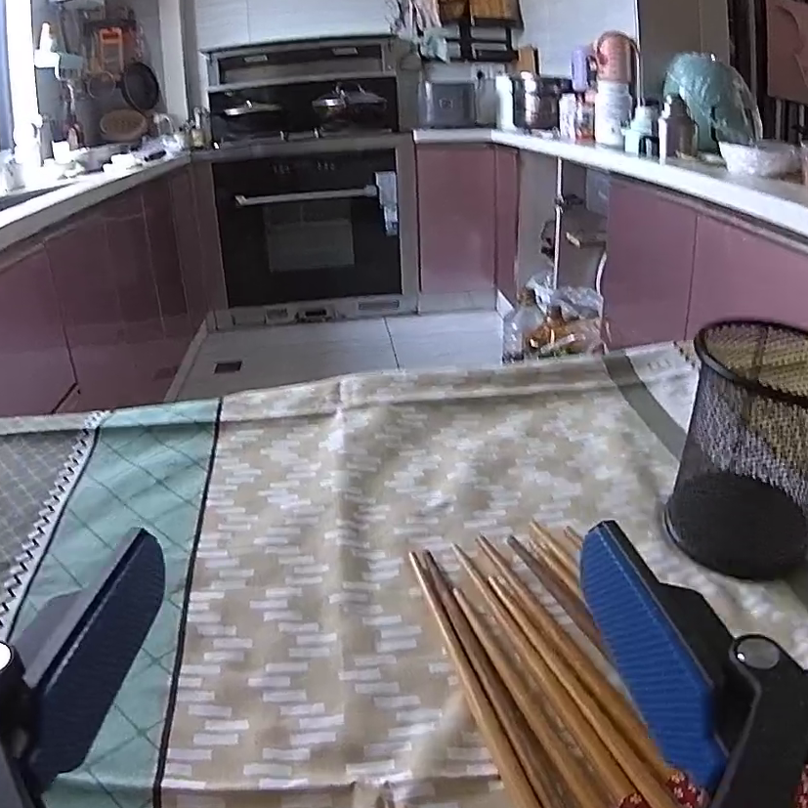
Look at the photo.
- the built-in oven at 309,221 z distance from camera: 243 cm.
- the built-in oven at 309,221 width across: 75 cm.
